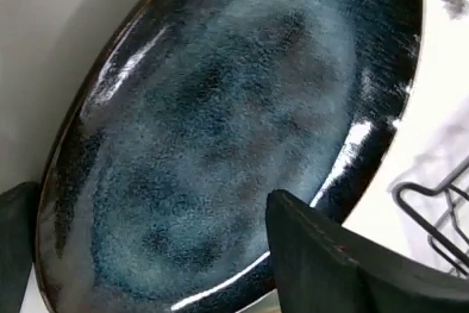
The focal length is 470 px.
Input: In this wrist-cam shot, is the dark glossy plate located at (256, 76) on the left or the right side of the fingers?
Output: right
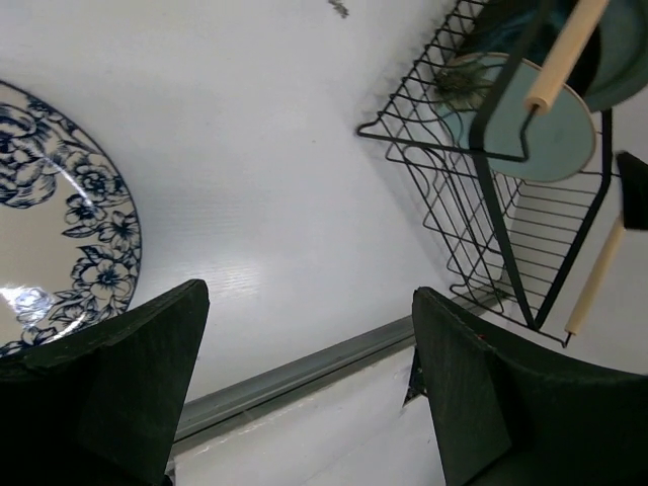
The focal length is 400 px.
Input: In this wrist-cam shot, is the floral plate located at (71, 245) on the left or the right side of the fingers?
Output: left
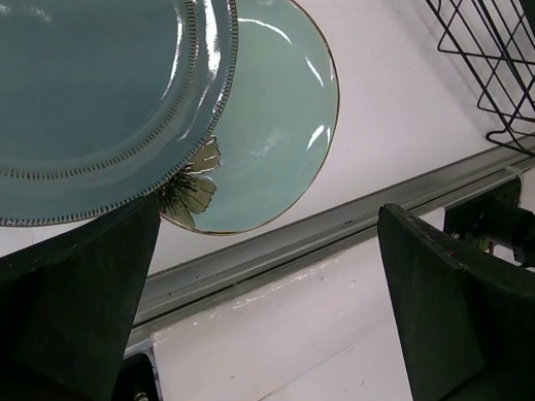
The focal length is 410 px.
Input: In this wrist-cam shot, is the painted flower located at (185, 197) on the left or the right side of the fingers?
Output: left
